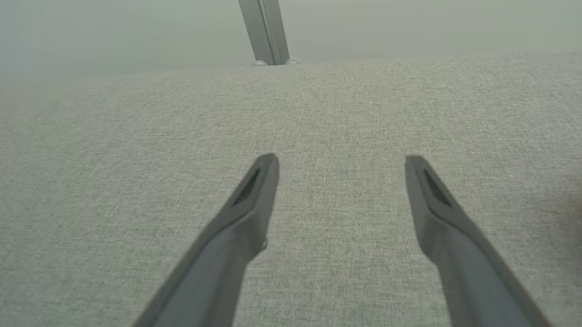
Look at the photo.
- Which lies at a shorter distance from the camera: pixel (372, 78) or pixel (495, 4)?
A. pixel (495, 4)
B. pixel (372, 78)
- B.
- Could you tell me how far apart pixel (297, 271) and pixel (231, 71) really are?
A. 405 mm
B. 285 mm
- B.
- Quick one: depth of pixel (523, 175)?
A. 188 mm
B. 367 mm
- A.
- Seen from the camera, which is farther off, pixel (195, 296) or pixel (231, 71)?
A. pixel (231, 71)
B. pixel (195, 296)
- A.
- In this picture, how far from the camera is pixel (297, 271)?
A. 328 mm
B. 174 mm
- B.
